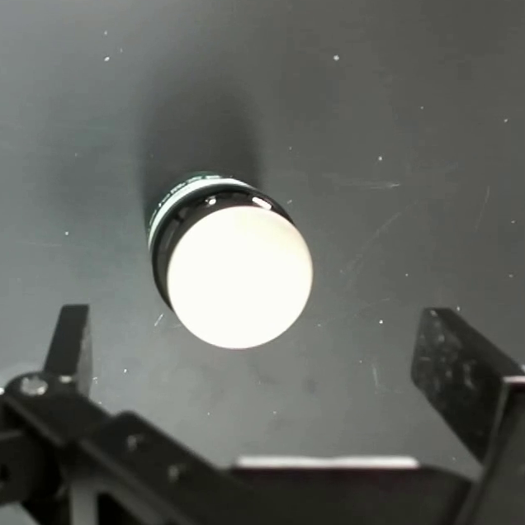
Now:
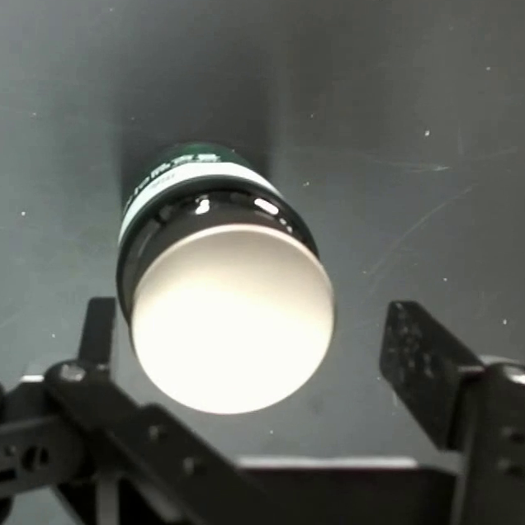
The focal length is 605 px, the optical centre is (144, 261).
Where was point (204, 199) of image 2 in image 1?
[212, 199]
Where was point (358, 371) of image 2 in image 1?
[341, 353]
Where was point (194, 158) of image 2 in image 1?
[202, 177]
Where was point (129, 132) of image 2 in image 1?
[148, 166]
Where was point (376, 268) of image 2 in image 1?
[350, 267]
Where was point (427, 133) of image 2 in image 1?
[379, 158]
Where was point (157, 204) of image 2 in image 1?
[176, 208]
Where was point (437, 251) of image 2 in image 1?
[397, 251]
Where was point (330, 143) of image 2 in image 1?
[305, 168]
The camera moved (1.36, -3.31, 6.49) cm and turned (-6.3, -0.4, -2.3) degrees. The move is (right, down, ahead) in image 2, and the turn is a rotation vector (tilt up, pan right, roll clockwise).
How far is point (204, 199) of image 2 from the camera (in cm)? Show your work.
In image 1: (212, 199)
Lens distortion: small
Corrected for the turn = (212, 199) rotated by (6.3, 0.4, 2.3) degrees = (221, 134)
Shift in y = 134 − 199 = -65 px
Pixels from centre = 134 − 261 = -127 px
Depth = (focal length × move down − pixels from centre × move ahead) / shift = (605 × (-3.31) − (-127) × 6.49) / (-65) = (-2002.55 − (-824.23)) / (-65) = -1178.32 / (-65) = 18.1 cm
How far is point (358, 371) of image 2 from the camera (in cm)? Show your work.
In image 1: (341, 353)
Lens distortion: small
Corrected for the turn = (341, 353) rotated by (6.3, 0.4, 2.3) degrees = (341, 294)
Shift in y = 294 − 371 = -77 px
Pixels from centre = 294 − 261 = 33 px
Depth = (focal length × move down − pixels from centre × move ahead) / shift = (605 × (-3.31) − 33 × 6.49) / (-77) = (-2002.55 − 214.17) / (-77) = -2216.72 / (-77) = 28.8 cm
